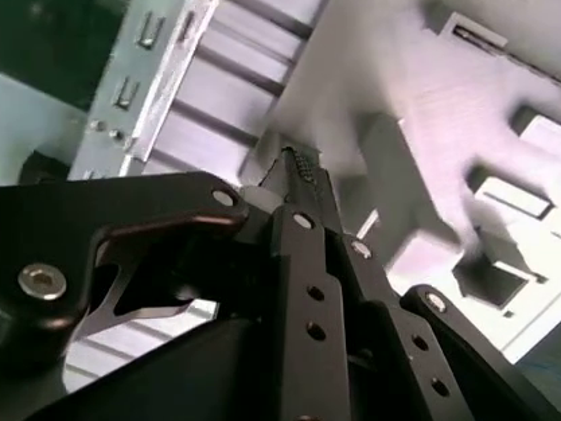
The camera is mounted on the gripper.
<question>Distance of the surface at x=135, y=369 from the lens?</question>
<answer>7.3 centimeters</answer>
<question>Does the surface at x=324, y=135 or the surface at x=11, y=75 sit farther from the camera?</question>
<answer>the surface at x=324, y=135</answer>
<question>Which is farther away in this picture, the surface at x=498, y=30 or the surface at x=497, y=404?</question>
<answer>the surface at x=498, y=30</answer>
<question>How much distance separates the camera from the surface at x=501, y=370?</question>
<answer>10.8 centimeters</answer>
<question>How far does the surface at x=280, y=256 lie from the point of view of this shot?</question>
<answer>10.3 centimeters</answer>
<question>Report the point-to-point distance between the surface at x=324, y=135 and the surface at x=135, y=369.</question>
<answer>29.1 centimeters</answer>
